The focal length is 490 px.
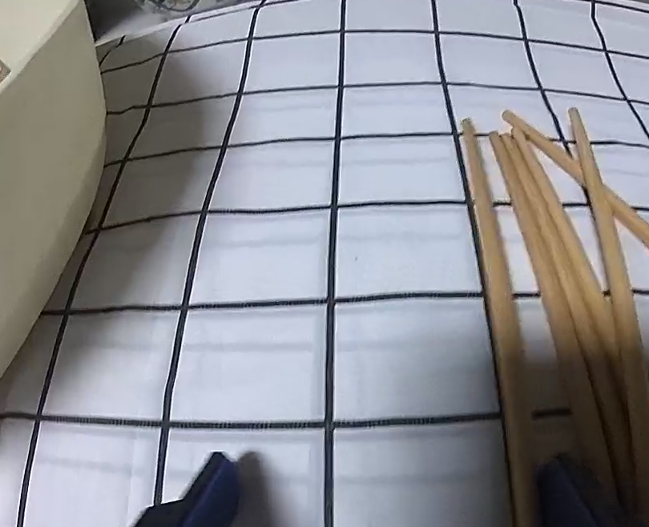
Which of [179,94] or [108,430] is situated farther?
[179,94]

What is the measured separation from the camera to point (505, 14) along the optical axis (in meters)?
0.23

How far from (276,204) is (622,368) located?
127mm

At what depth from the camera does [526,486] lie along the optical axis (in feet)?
0.35

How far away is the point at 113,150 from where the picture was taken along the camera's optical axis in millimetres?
212

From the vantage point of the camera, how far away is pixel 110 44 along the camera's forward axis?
0.27 m

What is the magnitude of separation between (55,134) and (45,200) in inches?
0.83

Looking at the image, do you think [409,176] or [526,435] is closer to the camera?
[526,435]

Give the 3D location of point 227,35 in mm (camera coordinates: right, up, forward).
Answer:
(-54, 123, 241)

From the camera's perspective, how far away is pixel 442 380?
0.423 feet

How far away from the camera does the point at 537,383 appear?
0.405ft

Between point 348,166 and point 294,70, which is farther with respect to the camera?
point 294,70

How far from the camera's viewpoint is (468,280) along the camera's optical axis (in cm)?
14.8

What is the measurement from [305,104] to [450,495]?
17.0 centimetres

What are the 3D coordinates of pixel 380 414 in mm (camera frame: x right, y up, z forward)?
(14, -40, 125)

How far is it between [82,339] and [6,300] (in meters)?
0.03

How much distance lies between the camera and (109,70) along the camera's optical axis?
0.25 m
